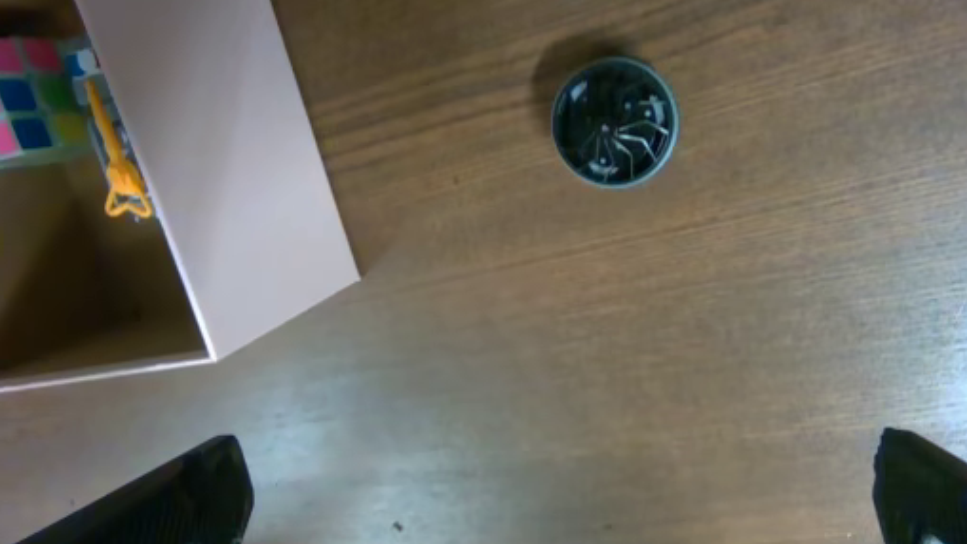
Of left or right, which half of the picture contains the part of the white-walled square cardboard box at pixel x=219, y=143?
left
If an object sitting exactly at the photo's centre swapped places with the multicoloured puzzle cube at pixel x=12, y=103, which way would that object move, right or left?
left
